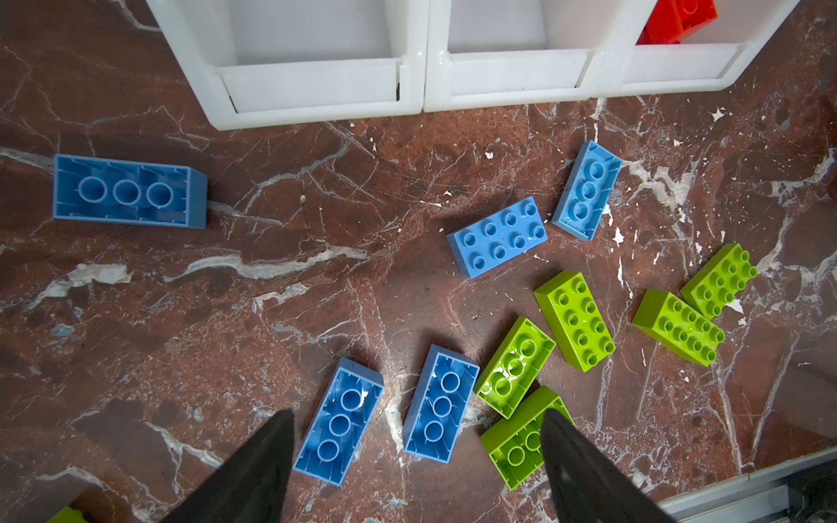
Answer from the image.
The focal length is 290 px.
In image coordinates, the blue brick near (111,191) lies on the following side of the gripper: left.
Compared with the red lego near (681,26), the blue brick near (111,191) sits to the left in the photo.
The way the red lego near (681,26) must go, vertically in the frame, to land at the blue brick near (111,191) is down.
